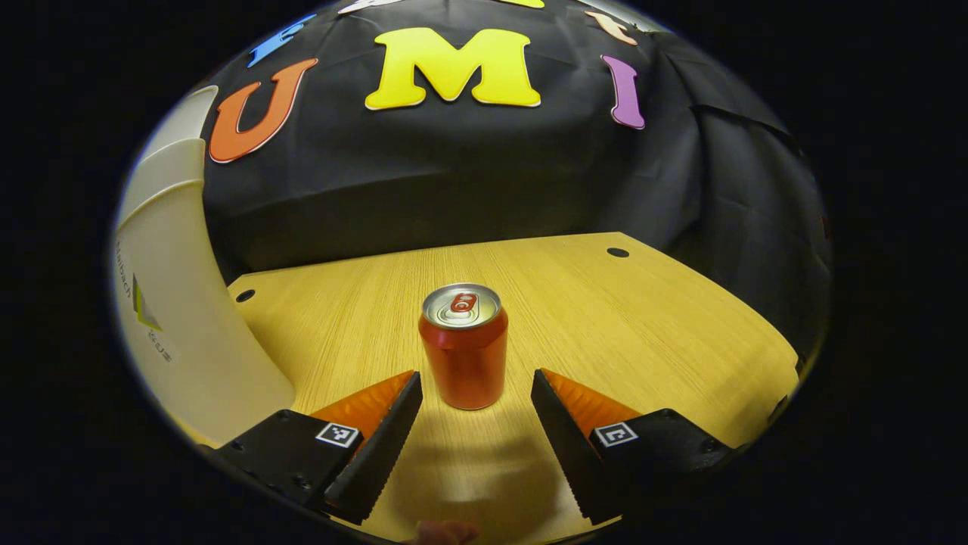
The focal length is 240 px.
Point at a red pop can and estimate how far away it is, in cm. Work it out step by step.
Pixel: (465, 316)
Opposite edges: (423, 346), (505, 346)
Span in the image = 505 - 423 = 82 px
Real span ≈ 5.6 cm
Distance from the camera = focal length · real span / span in the image = 240 · 5.6 / 82 = 16.4 cm
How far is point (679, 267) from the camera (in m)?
0.402
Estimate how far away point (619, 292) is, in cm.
33.7
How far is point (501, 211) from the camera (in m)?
0.482
